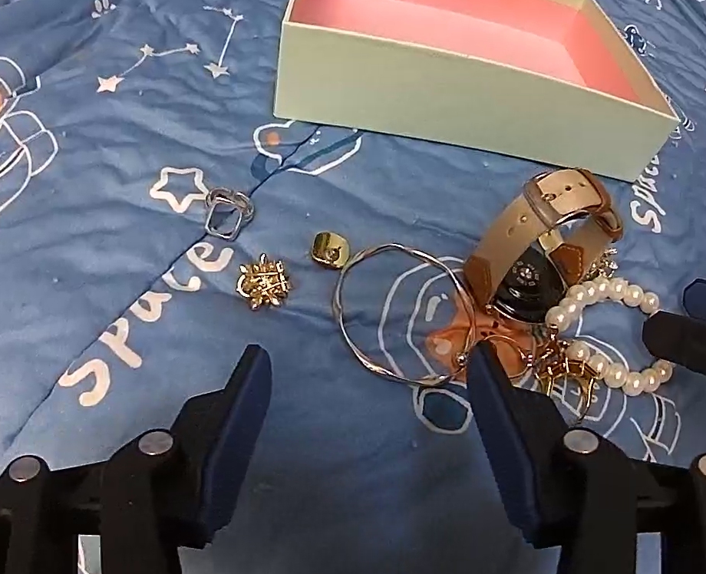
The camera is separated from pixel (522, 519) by 0.069 m.
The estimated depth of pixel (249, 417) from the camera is 0.098 m.
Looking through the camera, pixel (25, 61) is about 0.166 m away.
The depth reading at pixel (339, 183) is 0.185 m.
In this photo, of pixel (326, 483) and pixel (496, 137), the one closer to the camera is pixel (326, 483).
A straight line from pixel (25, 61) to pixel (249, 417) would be 0.202 m long.
